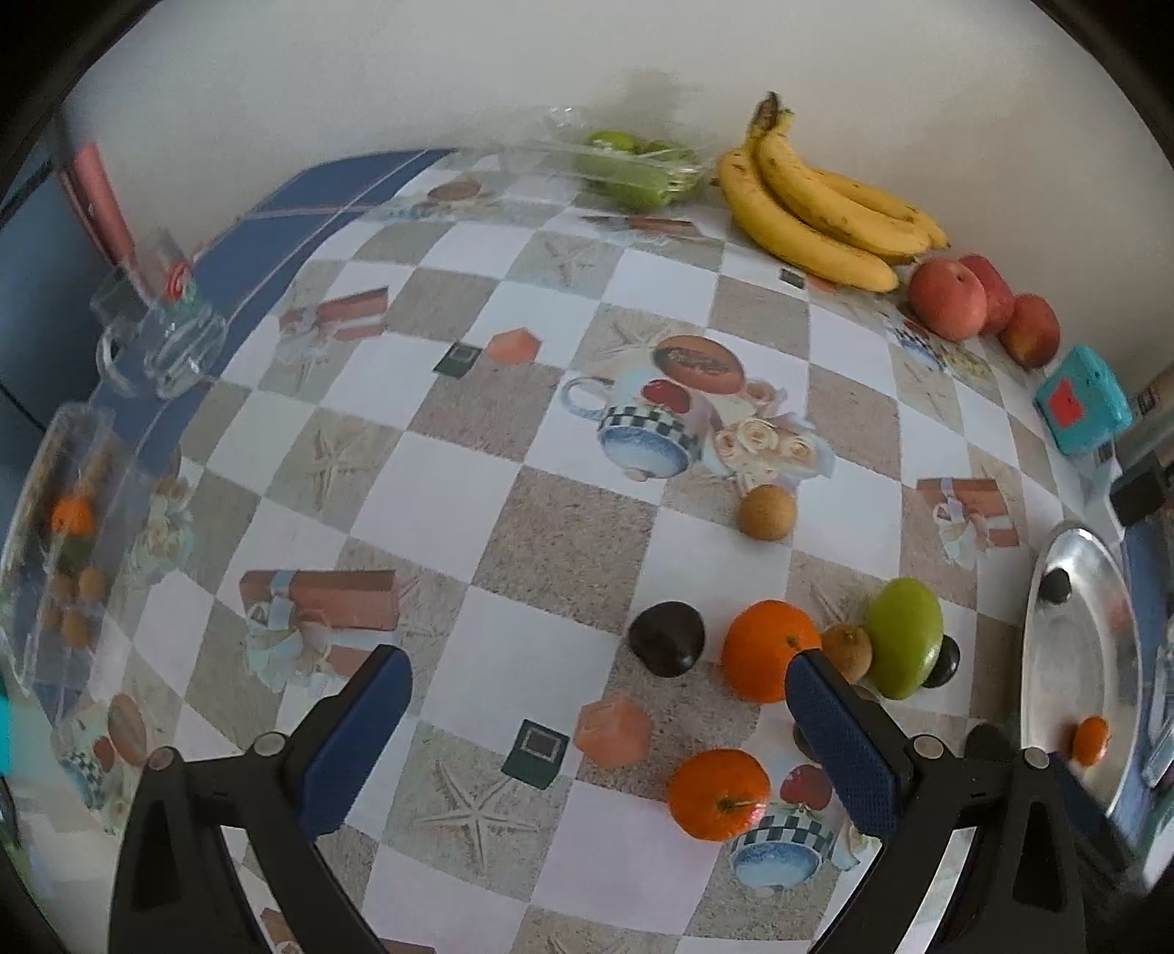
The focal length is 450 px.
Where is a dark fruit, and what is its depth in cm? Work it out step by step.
Location: (666, 634)
Endpoints: (641, 660), (699, 614)
Size in pixels = sqrt((699 - 641)^2 + (660 - 614)^2) = 74 px
Actual size ≈ 2.8 cm
Depth = focal length * actual size / size in pixels = 450 * 2.8 / 74 = 17.0 cm
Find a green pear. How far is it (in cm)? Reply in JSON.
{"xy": [902, 621], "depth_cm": 15.5}
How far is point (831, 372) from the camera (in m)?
0.243
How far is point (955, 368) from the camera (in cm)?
26.3
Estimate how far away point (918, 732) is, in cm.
16.2
